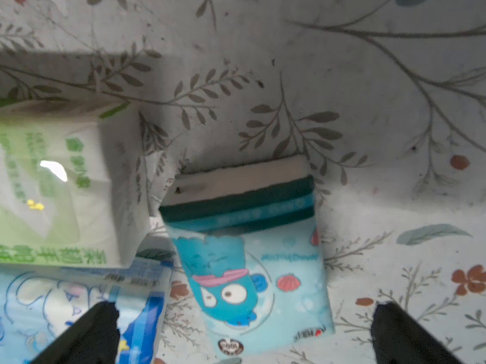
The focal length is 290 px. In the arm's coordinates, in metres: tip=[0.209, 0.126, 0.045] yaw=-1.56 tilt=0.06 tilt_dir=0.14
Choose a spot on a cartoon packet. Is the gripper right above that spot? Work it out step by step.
Cartoon packet: at (251, 274)
Going straight down, the gripper lands at: (251, 285)
Error right in the picture ≈ 0.000 m
Error up in the picture ≈ 0.004 m
Picture right, in the arm's axes = (cos(yaw), sin(yaw)) = (cos(-1.56), sin(-1.56)) = (0.011, -1.000)
Picture up, in the arm's axes = (-sin(yaw), cos(yaw)) = (1.000, 0.011)
Move = error right × picture right + error up × picture up = 0.000 × (0.011, -1.000) + 0.004 × (1.000, 0.011) = (0.004, 0.000) m
Target = tip + move = (0.209, 0.126) + (0.004, 0.000) = (0.213, 0.126) m
Length of the move = √(0.004² + 0.000²) = 0.004 m
Lined up (within 0.02 m)? 0.004 < 0.02, so yes
